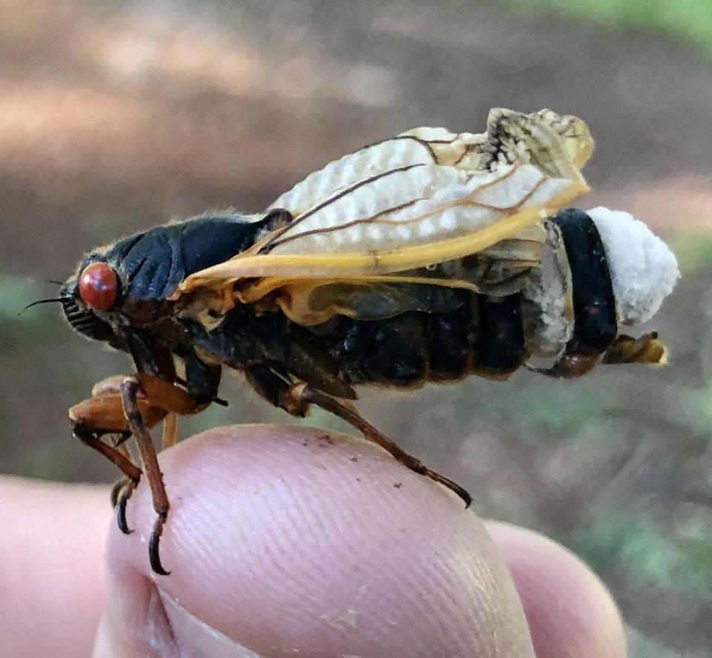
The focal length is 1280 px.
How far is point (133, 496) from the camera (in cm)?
6.0
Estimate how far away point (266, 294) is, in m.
0.061
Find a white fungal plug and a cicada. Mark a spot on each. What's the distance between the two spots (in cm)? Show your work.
White fungal plug: pixel (635, 264), depth: about 6.1 cm
Cicada: pixel (371, 287), depth: about 6.1 cm
Difference across the image: about 1.3 cm
Depth difference = 6.1 - 6.1 = 0.0 cm
Total distance = sqrt(difference across the image^2 + depth difference^2) = sqrt(1.3^2 + 0.0^2) = 1.3 cm
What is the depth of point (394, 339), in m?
0.062
